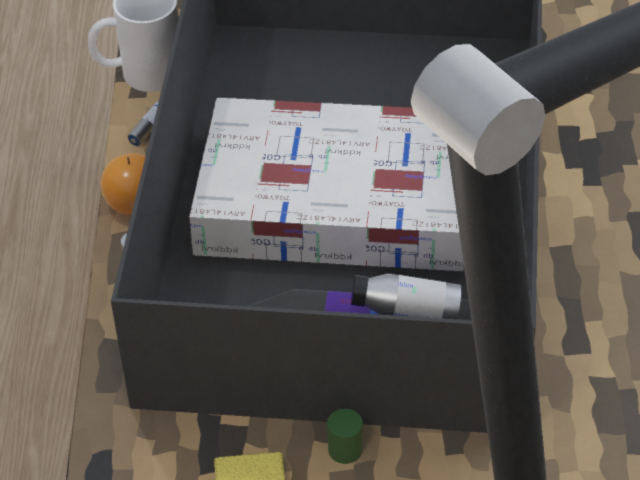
**Question:** Let me know whether the mug located at column 140, row 40 is farther from the camera than 4.8 ft. (yes/no)
**Answer:** Yes.

**Question:** Estimate how far from the lens the box located at column 325, row 186 is. (in feet)
**Answer:** About 6.0 ft.

**Question:** In this image, is the battery located at column 143, row 127 over 3 ft away from the camera? (yes/no)
**Answer:** Yes.

**Question:** Can you estimate how far the battery located at column 143, row 127 is from the box located at column 325, row 186? (in feet)
**Answer:** About 0.9 ft.

**Question:** Depth to the cylinder located at column 345, row 436, please. (in feet)
**Answer:** About 5.4 ft.

**Question:** what's the real distance the mug located at column 140, row 40 to the cylinder located at column 345, row 436
(in feet)
**Answer:** About 2.0 ft.

